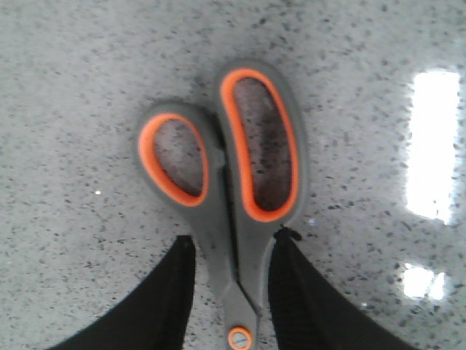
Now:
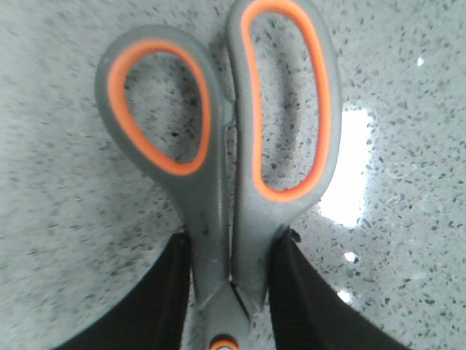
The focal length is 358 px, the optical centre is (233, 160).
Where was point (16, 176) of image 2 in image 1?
[69, 198]
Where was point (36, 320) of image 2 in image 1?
hidden
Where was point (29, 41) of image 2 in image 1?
[68, 77]
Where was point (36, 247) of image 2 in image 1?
[89, 260]
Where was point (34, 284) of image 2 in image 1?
[92, 293]
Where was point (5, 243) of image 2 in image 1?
[66, 257]
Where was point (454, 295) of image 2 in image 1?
out of view
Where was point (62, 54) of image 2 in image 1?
[96, 85]
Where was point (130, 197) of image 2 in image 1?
[164, 213]
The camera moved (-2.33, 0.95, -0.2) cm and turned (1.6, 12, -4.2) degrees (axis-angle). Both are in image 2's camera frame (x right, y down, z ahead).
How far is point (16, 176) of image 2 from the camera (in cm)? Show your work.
In image 1: (69, 198)
Lens distortion: small
Without the rotation = (69, 198) rotated by (-1.6, -12, 4.2) degrees = (-37, 197)
Parallax in x = -37 - 16 = -53 px
Pixels from centre = -37 - 233 = -270 px
Depth = (focal length * move right - pixels from centre * move ahead) / parallax = (358 * (-2.33) - (-270) * (-0.2)) / (-53) = (-834.14 - 54) / (-53) = -888.14 / (-53) = 16.8 cm
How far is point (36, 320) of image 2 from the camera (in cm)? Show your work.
In image 1: hidden, so can't triangulate
Depth ≈ 16.8 cm
